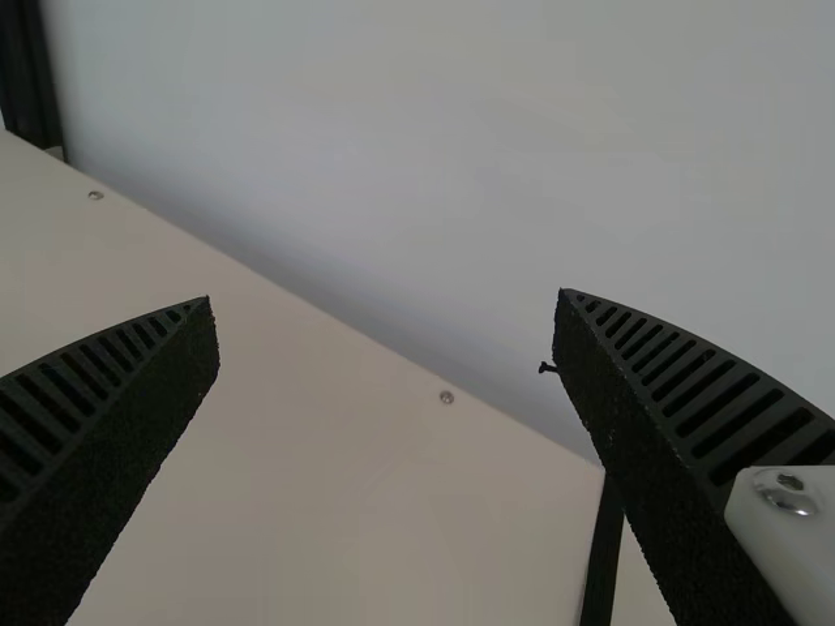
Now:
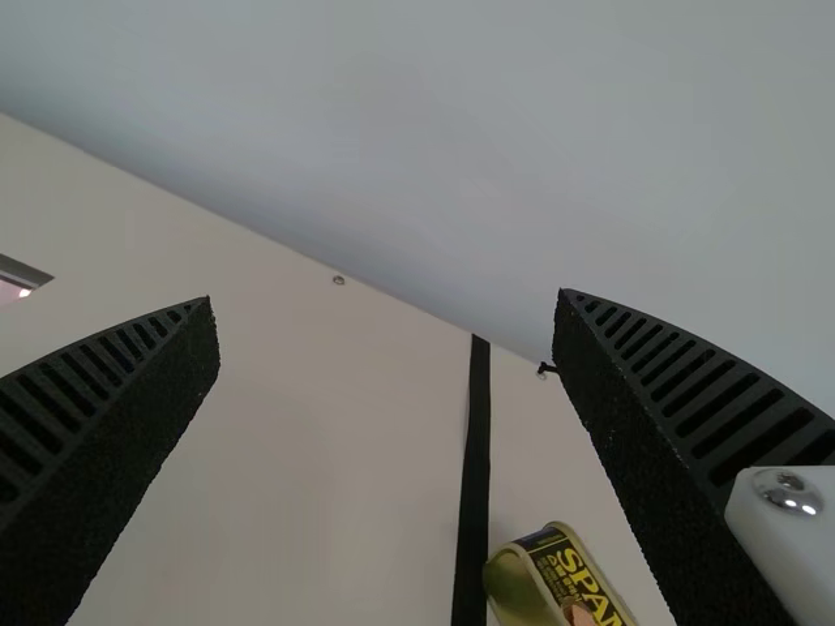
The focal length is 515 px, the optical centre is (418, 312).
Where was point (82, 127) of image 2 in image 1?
[209, 212]
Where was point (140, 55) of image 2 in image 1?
[254, 146]
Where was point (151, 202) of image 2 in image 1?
[259, 305]
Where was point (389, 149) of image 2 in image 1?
[513, 252]
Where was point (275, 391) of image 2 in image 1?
[342, 586]
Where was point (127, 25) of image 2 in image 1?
[242, 117]
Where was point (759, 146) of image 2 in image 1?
out of view
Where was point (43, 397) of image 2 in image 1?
on the gripper
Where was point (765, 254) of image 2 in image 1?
out of view
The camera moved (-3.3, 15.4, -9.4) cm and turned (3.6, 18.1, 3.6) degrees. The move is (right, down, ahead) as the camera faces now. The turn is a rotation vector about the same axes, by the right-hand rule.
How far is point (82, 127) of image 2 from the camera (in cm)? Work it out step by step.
In image 1: (209, 212)
Lens distortion: small
Corrected for the turn = (209, 212) rotated by (-3.6, -18.1, -3.6) degrees = (-20, 250)
Parallax in y = 250 - 127 = 123 px
Pixels from centre = 250 - 312 = -62 px
Depth = (focal length × move down - pixels from centre × move ahead) / parallax = (515 × 15.4 - (-62) × (-9.4)) / 123 = (7931 - 582.8) / 123 = 7348.2 / 123 = 59.7 cm
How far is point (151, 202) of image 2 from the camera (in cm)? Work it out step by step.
In image 1: (259, 305)
Lens distortion: small
Corrected for the turn = (259, 305) rotated by (-3.6, -18.1, -3.6) degrees = (54, 357)
Parallax in y = 357 - 202 = 155 px
Pixels from centre = 357 - 312 = 45 px
Depth = (focal length × move down - pixels from centre × move ahead) / parallax = (515 × 15.4 - 45 × (-9.4)) / 155 = (7931 - (-423)) / 155 = 8354 / 155 = 53.9 cm
